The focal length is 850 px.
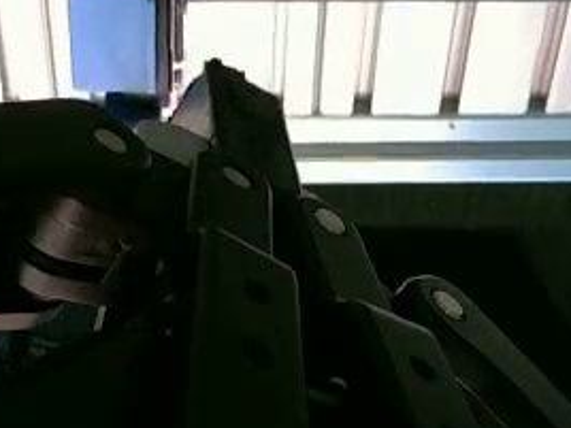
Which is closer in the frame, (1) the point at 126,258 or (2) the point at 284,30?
(1) the point at 126,258

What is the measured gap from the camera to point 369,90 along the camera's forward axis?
38.6 cm

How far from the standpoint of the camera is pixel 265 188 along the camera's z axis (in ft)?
0.422

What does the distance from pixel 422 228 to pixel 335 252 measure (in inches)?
52.62

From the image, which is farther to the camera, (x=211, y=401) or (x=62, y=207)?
(x=62, y=207)

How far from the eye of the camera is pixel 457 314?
12.7 cm

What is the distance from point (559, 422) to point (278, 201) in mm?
50

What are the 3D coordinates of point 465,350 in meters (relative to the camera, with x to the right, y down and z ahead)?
(0.024, 0.019, 0.121)

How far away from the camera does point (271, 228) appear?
0.394ft

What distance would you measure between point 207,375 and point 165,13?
0.131 metres

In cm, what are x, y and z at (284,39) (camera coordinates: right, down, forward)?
(-0.1, -7.6, 36.7)

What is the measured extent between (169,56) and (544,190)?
4.236 feet

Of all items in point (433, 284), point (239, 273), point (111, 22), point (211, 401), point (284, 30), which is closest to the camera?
point (211, 401)

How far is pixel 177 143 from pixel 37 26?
240 mm

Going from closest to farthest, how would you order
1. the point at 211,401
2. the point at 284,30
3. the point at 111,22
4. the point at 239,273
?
1. the point at 211,401
2. the point at 239,273
3. the point at 111,22
4. the point at 284,30

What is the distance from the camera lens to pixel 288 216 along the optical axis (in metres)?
0.131

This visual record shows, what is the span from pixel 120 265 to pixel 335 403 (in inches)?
1.39

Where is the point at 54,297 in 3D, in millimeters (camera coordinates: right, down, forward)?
(-31, 11, 111)

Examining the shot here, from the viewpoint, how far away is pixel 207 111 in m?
0.152

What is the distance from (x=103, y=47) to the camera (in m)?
0.195

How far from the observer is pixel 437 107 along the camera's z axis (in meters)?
0.394

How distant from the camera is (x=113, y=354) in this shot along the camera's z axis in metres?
0.087
